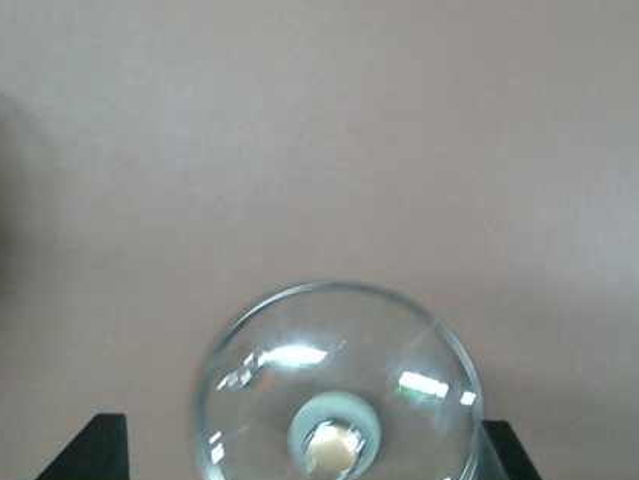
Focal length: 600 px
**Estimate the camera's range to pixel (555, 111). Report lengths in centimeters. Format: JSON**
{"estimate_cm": 47.7}

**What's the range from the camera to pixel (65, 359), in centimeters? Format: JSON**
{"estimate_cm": 51.4}

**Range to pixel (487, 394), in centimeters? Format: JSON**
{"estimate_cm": 49.5}

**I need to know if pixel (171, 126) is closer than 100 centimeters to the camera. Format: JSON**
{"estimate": true}

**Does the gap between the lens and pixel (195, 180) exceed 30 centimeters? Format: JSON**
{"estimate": true}

